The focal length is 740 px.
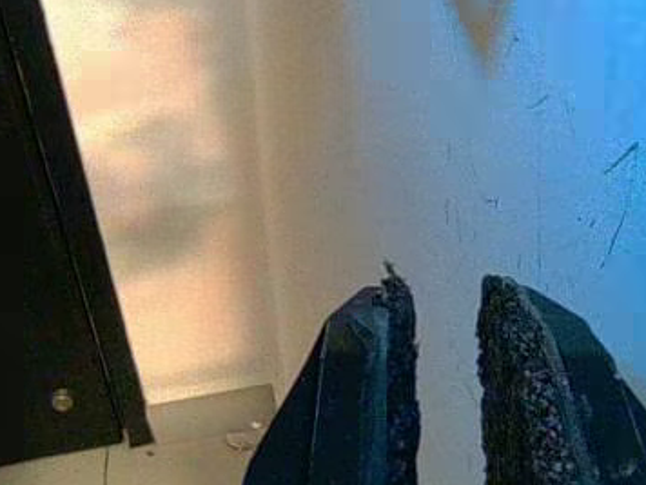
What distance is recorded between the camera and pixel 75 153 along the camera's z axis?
0.790 metres

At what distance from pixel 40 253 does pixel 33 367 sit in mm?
162

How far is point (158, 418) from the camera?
38.61 inches

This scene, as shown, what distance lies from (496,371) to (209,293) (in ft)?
2.676

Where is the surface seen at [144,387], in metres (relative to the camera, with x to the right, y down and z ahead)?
(-0.226, 0.182, 0.952)

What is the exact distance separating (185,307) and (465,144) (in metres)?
0.734

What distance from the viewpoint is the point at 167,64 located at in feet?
2.425

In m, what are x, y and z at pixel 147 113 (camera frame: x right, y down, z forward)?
(-0.181, -0.135, 0.766)

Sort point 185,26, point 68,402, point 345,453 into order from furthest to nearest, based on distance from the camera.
point 68,402 → point 185,26 → point 345,453

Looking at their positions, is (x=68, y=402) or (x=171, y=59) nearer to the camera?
(x=171, y=59)

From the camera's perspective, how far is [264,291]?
0.898 meters

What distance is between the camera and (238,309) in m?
0.908

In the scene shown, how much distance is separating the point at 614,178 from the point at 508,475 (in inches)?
2.73

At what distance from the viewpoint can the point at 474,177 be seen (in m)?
0.197

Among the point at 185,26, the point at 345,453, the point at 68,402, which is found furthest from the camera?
the point at 68,402

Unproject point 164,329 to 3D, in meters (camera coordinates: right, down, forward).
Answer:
(-0.193, 0.104, 0.911)

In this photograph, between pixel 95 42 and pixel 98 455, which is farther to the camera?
pixel 98 455

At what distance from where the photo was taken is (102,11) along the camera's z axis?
2.316 ft

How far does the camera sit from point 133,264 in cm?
86.0

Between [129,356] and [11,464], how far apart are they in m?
0.228

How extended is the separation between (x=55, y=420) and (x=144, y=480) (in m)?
0.139

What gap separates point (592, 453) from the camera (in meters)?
0.072
